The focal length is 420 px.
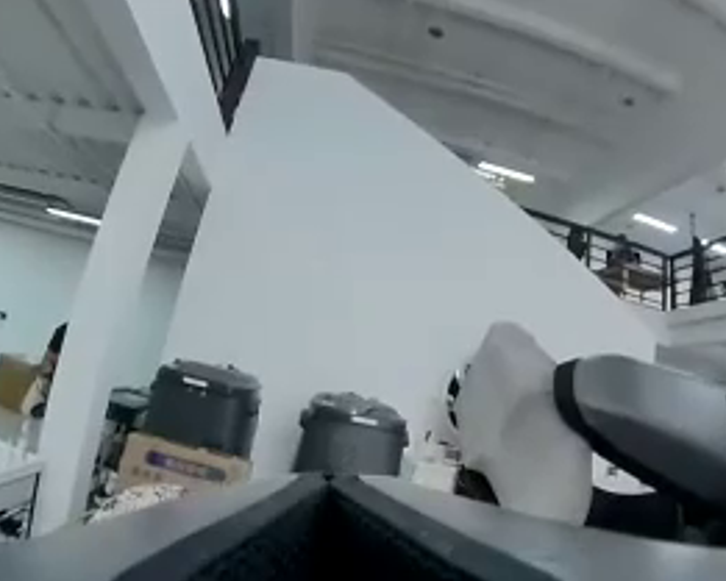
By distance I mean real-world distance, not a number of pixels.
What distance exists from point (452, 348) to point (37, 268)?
18.397ft

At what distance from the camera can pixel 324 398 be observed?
2.244 meters

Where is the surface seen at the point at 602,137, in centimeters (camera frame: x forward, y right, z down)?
(659.1, 416.1, -258.6)

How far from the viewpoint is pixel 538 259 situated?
3257 millimetres

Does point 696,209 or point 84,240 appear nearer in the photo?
point 84,240

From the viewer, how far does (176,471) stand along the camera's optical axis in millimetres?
1736

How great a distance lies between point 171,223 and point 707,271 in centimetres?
705.7

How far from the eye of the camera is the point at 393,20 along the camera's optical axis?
521.8cm

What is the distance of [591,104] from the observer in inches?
233.44

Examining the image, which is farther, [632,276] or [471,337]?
[632,276]

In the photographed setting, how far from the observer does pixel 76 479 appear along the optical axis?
5.349 ft

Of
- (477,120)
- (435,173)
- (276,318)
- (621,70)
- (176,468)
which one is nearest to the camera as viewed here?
(176,468)

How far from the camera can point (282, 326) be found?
278.9cm

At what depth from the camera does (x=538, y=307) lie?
10.432 ft

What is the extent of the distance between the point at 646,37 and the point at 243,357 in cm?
632.3

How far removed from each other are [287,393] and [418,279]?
1.221m

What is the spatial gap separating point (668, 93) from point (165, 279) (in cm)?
769.1

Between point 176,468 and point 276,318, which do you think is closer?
point 176,468

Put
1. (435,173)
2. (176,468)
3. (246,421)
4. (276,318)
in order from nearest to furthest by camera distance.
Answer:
(176,468)
(246,421)
(276,318)
(435,173)

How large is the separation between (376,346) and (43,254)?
16.883 feet

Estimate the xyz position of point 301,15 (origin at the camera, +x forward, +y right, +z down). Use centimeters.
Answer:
(445.4, -67.8, -332.7)

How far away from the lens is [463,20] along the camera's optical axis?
500.2 centimetres

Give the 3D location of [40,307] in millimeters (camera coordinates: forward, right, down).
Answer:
(4831, -4439, 265)
